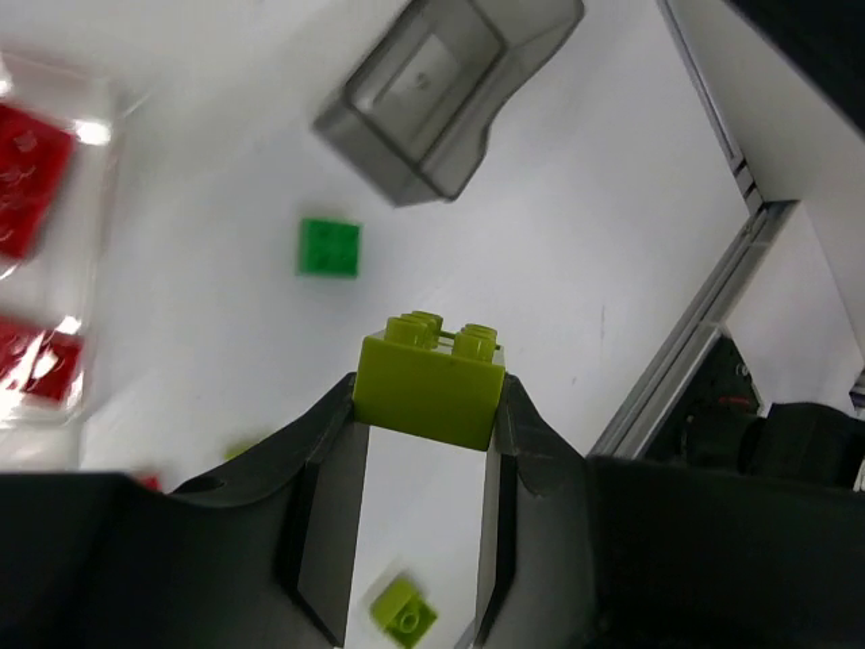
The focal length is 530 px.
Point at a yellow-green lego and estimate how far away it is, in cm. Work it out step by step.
Position in the image: (427, 381)
Endpoints: (360, 360), (500, 392)
Size in the image = √((500 − 360)² + (392 − 360)²) = 144 px
Actual size ≈ 3.4 cm
Depth = focal length × actual size ÷ size in the image = 530 × 3.4 ÷ 144 = 12.5 cm
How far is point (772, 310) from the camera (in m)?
0.56
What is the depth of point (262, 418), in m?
0.30
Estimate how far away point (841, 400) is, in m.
0.66
